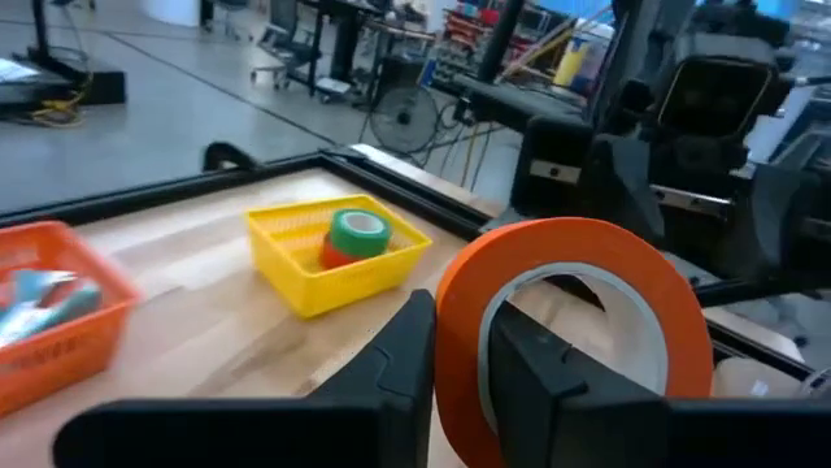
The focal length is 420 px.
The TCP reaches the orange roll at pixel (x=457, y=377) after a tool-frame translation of 2 millimeters to the left, 4 millimeters down and 21 millimeters back.
